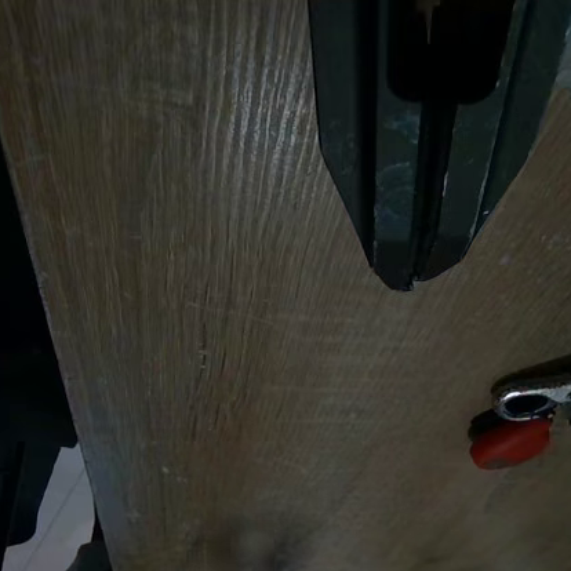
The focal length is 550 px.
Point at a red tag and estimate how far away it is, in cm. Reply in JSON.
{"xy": [509, 444], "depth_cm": 25.5}
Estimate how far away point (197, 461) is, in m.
0.255
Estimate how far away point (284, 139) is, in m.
0.131
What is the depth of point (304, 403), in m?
0.226
